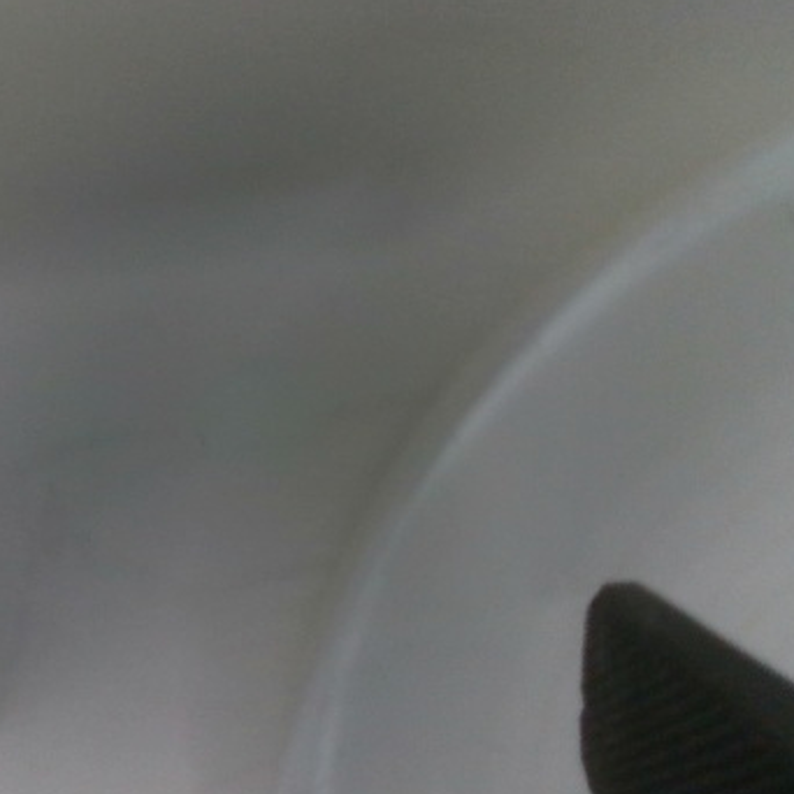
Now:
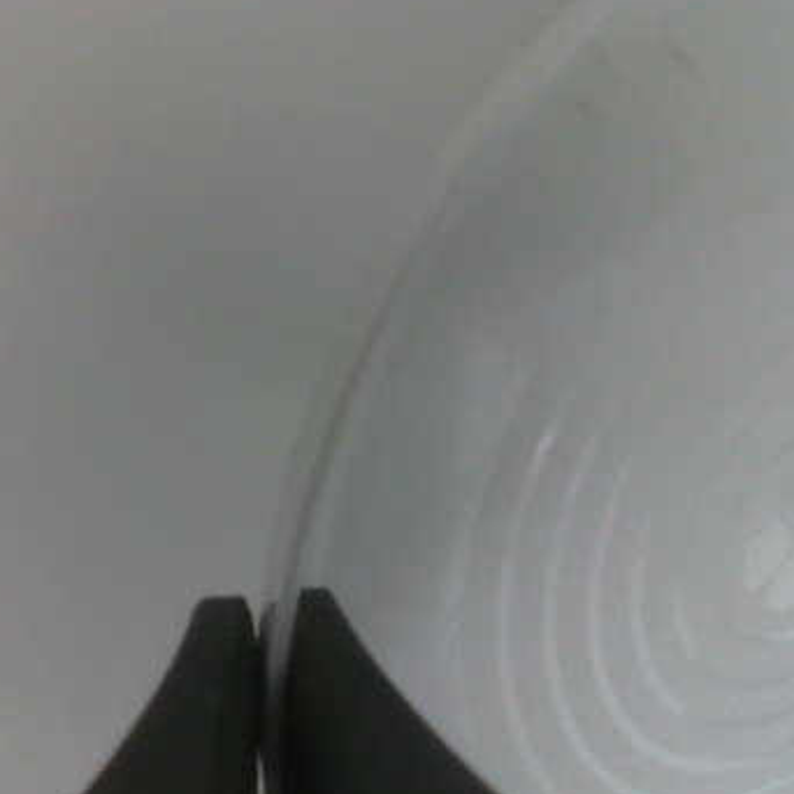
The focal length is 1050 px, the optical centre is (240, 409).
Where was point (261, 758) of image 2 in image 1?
on the gripper
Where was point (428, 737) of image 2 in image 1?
on the gripper
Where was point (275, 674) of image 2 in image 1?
on the gripper
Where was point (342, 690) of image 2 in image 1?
on the gripper
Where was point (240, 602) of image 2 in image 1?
on the gripper
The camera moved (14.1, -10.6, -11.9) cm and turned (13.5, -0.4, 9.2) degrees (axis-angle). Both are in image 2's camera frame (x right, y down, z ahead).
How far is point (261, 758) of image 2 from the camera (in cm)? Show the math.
Same point in image 1: it moves with the camera, so can't triangulate
Estimated depth ≈ 10.9 cm
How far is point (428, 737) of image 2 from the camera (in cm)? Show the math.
Same point in image 1: it moves with the camera, so can't triangulate
Estimated depth ≈ 8.6 cm
